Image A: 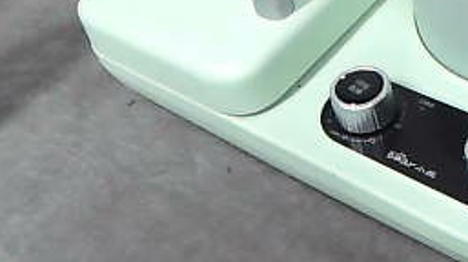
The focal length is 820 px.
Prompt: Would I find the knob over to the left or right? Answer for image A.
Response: right

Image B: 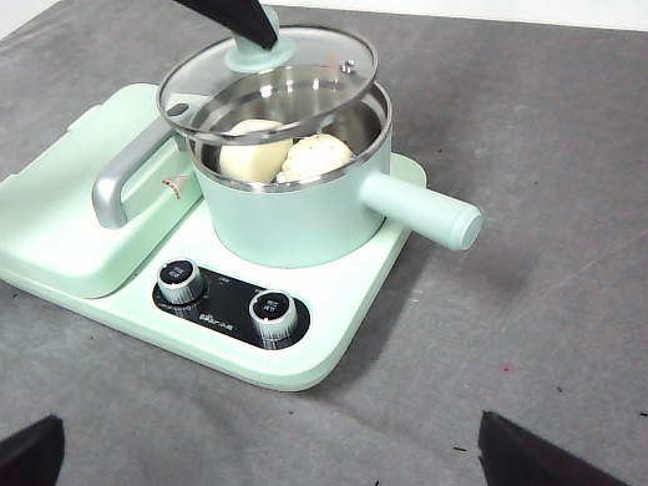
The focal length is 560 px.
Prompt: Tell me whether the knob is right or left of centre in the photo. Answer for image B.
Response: left

